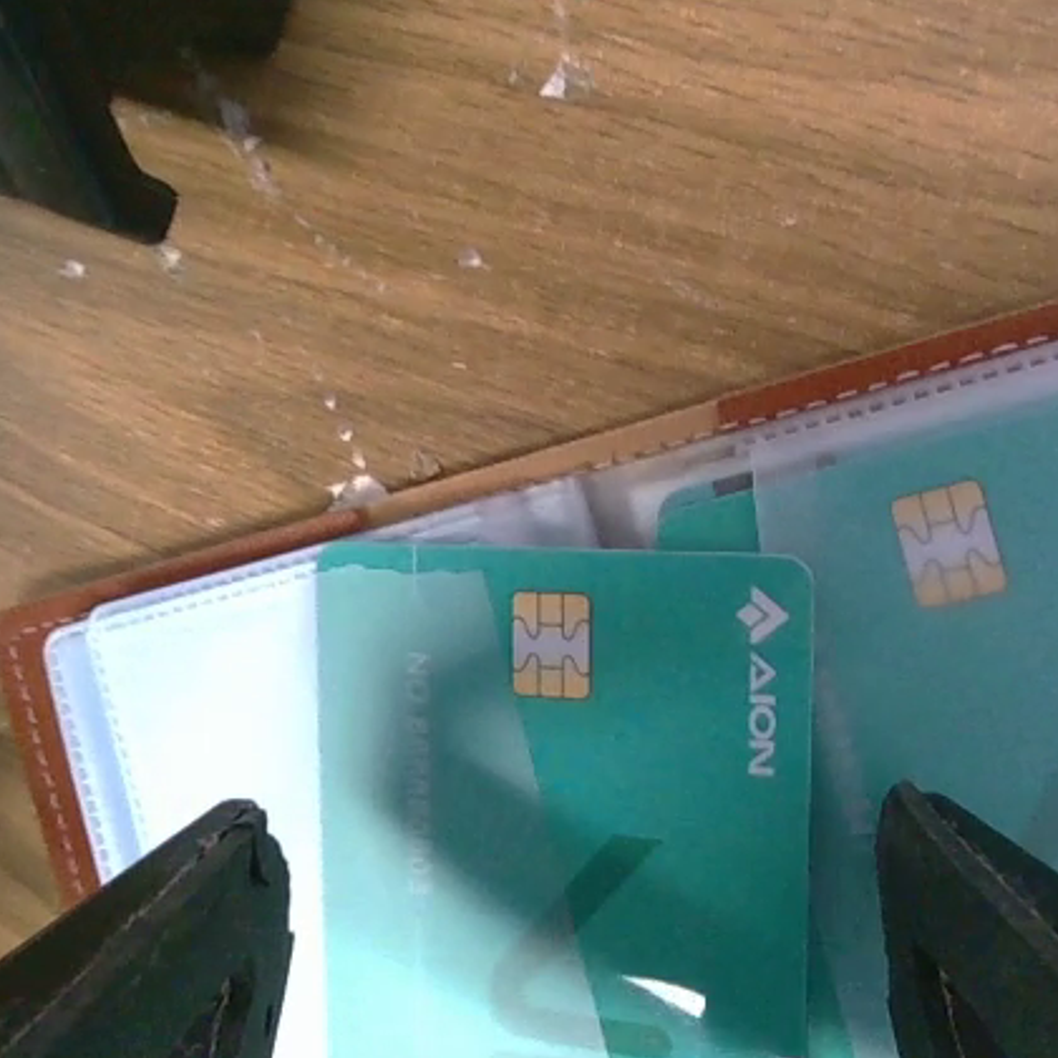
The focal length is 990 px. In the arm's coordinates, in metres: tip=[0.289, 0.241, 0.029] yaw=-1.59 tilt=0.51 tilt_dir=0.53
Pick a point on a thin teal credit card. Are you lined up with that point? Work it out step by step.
Thin teal credit card: pixel (565, 739)
Going straight down, the gripper lands at: (601, 831)
Gap right in the image ≈ -0.003 m
Gap up in the image ≈ 0.010 m
Image right, in the arm's axes = (cos(yaw), sin(yaw)) = (cos(-1.59), sin(-1.59)) = (-0.019, -1.000)
Image up, in the arm's axes = (-sin(yaw), cos(yaw)) = (1.000, -0.019)
Move = gap right × image right + gap up × image up = -0.003 × (-0.019, -1.000) + 0.010 × (1.000, -0.019) = (0.010, 0.003) m
Goal = tip + move = (0.289, 0.241) + (0.010, 0.003) = (0.299, 0.244) m
Length of the move = √(0.010² + 0.003²) = 0.010 m
Lined up (within 0.02 m)? 0.010 < 0.02, so yes
